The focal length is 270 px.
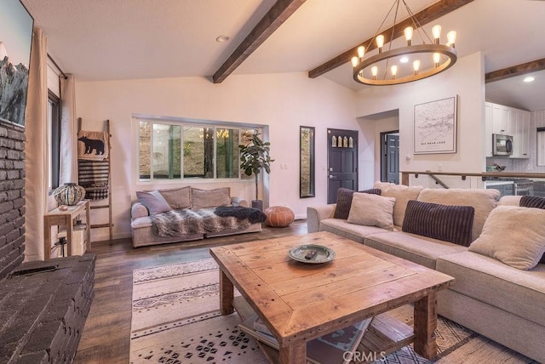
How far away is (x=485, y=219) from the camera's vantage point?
2309mm

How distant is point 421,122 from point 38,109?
214 inches

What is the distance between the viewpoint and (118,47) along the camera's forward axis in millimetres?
2939

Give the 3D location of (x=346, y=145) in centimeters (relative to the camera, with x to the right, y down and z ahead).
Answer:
(173, -85, 634)

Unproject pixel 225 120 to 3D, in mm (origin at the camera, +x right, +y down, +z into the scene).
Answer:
(-874, -1142, 4996)

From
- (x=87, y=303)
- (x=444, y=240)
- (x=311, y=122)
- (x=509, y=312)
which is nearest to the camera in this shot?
(x=509, y=312)

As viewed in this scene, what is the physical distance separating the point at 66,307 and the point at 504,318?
2.53 m

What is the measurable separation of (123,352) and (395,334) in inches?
65.3

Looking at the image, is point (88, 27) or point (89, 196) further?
point (89, 196)

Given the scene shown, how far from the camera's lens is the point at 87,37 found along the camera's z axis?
8.54 feet

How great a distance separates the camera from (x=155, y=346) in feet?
5.64

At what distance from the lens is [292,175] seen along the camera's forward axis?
5.69 metres

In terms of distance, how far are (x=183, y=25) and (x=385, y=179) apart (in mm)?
5728

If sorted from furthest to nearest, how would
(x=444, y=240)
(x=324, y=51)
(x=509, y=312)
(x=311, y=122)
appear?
(x=311, y=122), (x=324, y=51), (x=444, y=240), (x=509, y=312)

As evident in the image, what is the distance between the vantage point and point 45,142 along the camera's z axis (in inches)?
94.5

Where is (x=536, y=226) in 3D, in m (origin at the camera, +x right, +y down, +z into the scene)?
(1.78, 0.30, 1.82)

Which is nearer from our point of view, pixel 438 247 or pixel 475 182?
pixel 438 247

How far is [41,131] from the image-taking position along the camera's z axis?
2.30m

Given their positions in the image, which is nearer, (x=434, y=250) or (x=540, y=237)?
(x=540, y=237)

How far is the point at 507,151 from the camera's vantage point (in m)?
4.98

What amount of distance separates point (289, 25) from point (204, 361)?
3627mm

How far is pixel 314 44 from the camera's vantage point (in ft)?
13.7

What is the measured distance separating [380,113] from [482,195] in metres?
3.90
